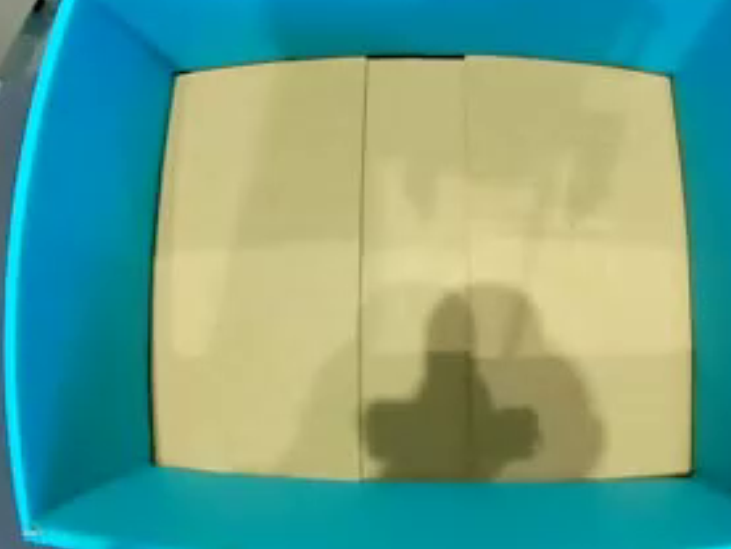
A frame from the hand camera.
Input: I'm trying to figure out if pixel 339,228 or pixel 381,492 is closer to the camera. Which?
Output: pixel 381,492
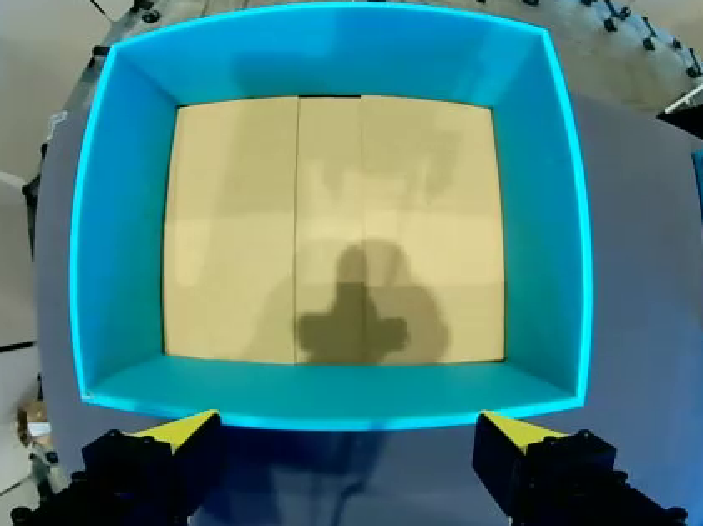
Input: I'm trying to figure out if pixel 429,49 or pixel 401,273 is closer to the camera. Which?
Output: pixel 429,49
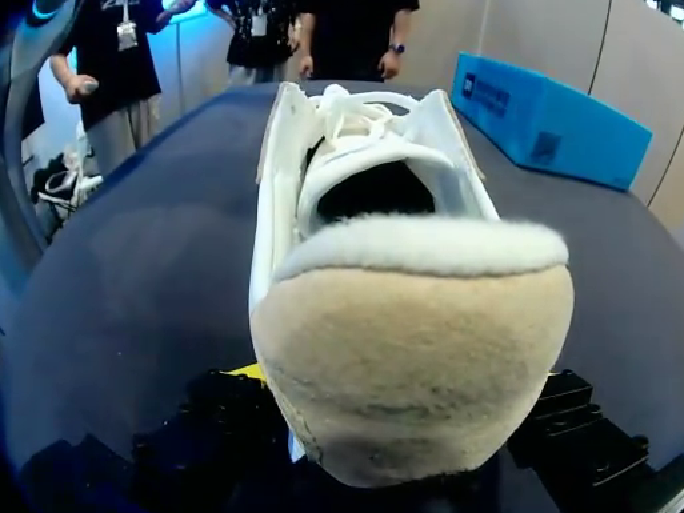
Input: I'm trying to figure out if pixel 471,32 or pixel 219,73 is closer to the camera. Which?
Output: pixel 471,32
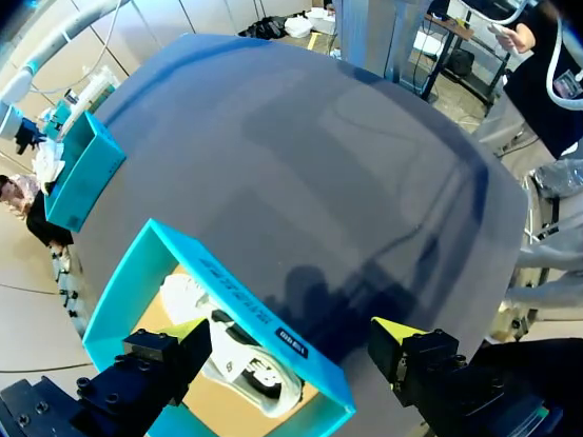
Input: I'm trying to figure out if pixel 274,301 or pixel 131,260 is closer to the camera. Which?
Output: pixel 131,260
